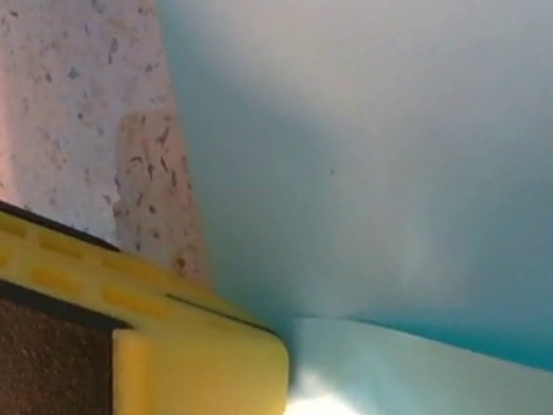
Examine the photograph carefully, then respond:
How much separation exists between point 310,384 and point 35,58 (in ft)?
0.299

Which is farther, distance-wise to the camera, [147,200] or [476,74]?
[147,200]

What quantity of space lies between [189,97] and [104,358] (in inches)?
2.22

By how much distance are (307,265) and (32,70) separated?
80mm

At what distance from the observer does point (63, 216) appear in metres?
0.150

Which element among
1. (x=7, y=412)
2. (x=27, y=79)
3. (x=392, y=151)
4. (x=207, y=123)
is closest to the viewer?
(x=7, y=412)

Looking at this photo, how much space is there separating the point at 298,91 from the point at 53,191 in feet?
0.231

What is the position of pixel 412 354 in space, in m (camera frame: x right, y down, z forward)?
(0.020, 0.022, 0.101)

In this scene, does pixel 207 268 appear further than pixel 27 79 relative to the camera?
No

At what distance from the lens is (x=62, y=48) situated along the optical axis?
0.141 m

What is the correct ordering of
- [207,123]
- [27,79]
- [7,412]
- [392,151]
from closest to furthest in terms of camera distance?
1. [7,412]
2. [392,151]
3. [207,123]
4. [27,79]

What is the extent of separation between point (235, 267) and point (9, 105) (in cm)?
7.4

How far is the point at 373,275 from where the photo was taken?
103 millimetres

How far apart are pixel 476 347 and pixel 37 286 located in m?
0.059

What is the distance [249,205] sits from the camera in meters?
0.116

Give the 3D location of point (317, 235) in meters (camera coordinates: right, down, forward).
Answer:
(0.006, 0.005, 0.108)

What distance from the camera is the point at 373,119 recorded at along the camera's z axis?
3.93 inches

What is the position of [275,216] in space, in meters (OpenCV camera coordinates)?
(0.000, 0.002, 0.113)

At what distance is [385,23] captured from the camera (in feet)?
0.317

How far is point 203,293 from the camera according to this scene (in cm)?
11.7

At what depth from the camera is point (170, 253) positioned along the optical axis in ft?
0.426

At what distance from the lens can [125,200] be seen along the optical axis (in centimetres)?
13.6

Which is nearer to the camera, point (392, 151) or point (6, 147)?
point (392, 151)
